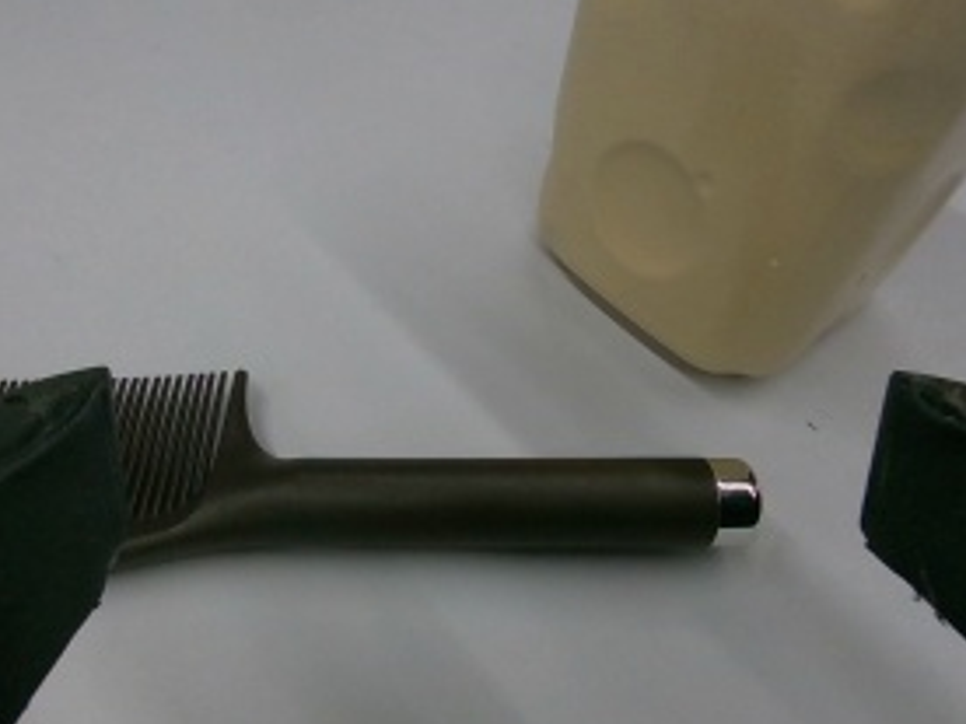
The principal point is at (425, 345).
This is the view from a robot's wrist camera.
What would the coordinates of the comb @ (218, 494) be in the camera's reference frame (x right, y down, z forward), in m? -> [-0.043, 0.031, 0.157]
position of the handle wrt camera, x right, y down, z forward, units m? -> [-0.004, 0.033, 0.154]
